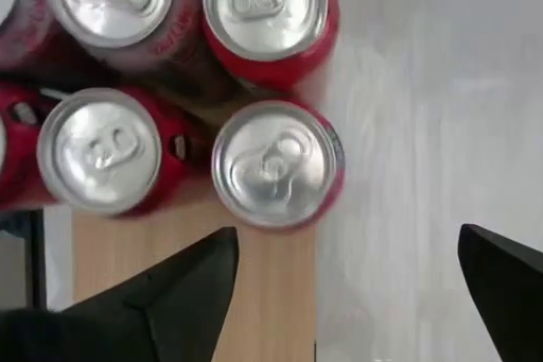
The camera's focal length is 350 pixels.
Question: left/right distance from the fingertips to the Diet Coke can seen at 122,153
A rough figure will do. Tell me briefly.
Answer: It comes to 10 centimeters to the left.

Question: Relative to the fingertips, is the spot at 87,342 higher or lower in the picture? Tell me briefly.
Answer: In the picture, the spot at 87,342 appears lower than the fingertips.

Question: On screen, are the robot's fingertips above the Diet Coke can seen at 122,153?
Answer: No.

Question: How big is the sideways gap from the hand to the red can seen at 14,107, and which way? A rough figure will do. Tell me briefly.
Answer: Should be 15 centimeters to the left.

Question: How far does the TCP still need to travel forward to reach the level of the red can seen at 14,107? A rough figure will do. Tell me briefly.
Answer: Approx. 6 centimeters.

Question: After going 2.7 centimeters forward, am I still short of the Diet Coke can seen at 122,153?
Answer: yes

